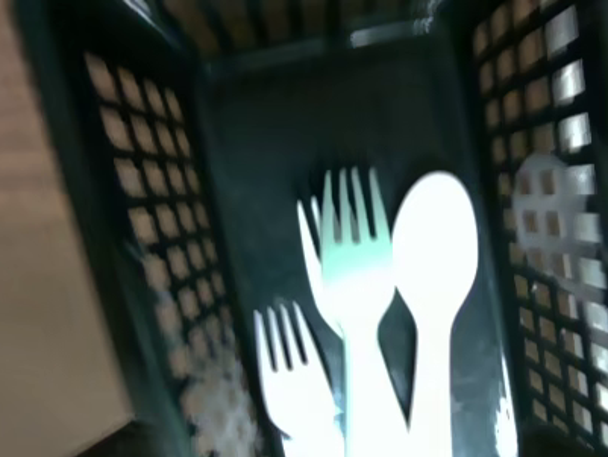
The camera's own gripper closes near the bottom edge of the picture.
**Question:** With a tolerance of 3 centimeters, is the gripper pointed at the black basket located at 219,97?
**Answer:** No.

**Question:** With a tolerance of 2 centimeters, is the gripper pointed at the white spoon located at 434,230?
**Answer:** No.

**Question:** With a tolerance of 4 centimeters, is the gripper pointed at the white utensil handle located at 431,434?
**Answer:** No.

**Question:** With a tolerance of 2.2 centimeters, is the gripper pointed at the white fork located at 357,252?
**Answer:** Yes.

